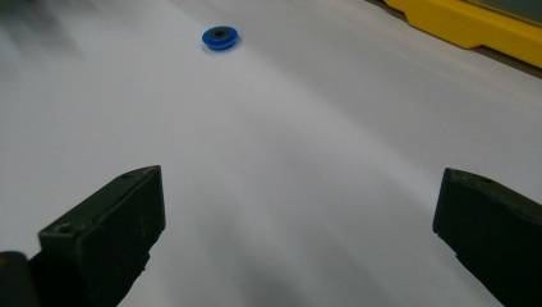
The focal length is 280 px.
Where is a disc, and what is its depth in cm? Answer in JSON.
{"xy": [220, 36], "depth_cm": 23.2}
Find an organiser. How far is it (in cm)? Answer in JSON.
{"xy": [473, 24], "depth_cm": 20.0}
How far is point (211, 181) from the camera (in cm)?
15.7
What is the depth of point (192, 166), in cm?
16.3
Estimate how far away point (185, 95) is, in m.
0.200
